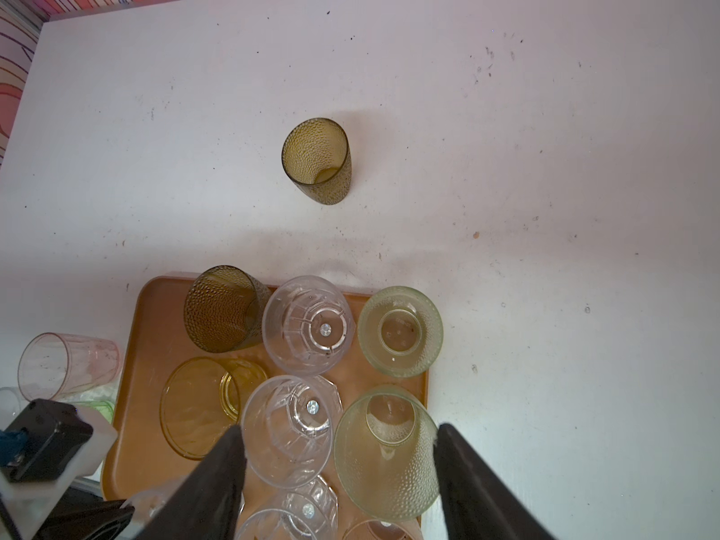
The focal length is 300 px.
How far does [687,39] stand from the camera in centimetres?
36.4

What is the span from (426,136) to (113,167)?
47.6 cm

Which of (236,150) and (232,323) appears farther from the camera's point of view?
(236,150)

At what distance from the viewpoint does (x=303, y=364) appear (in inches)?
11.15

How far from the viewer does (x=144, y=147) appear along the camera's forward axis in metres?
0.44

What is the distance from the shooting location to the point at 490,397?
1.055ft

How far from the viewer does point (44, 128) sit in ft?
1.59

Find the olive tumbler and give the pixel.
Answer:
(317, 161)

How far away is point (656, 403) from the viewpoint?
0.997 feet

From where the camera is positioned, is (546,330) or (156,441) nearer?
(546,330)

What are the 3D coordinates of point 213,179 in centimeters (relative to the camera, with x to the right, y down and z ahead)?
(-21.3, -12.1, 41.7)

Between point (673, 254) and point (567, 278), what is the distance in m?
0.10

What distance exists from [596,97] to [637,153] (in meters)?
0.07

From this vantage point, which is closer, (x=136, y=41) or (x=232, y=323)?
(x=232, y=323)

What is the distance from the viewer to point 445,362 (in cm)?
33.3

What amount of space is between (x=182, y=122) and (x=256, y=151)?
0.14 meters

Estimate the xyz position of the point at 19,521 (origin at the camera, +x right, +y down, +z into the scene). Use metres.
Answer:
(-0.202, 0.140, 0.161)

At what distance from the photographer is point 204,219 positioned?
0.41 metres
